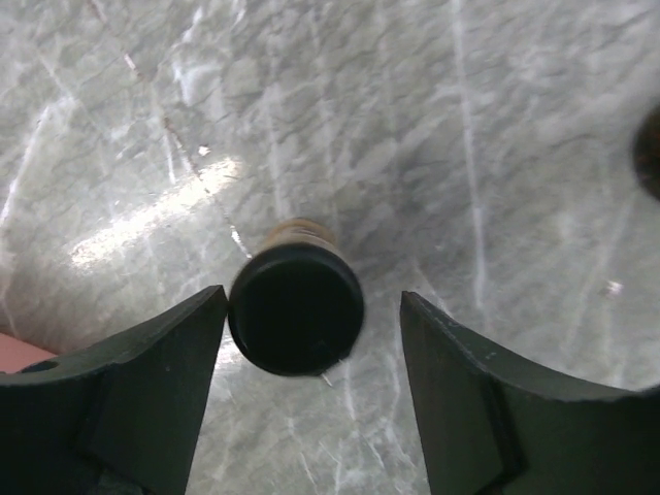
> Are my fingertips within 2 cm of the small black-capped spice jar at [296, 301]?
no
